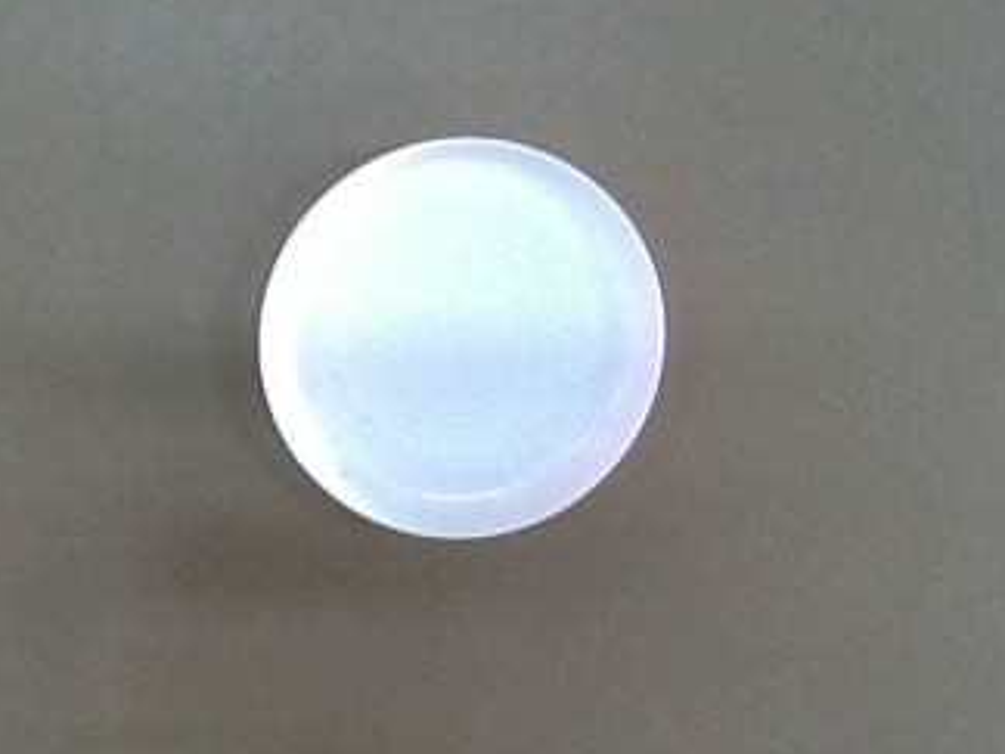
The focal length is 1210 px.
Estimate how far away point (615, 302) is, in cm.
55.2
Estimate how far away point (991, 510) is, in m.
0.588
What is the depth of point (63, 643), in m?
0.593
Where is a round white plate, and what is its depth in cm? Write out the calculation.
Location: (463, 318)
Endpoints: (262, 339), (662, 339)
Span in the image = 662 - 262 = 400 px
Actual span ≈ 18.3 cm
Depth = focal length · actual span / span in the image = 1210 · 18.3 / 400 = 55.4 cm
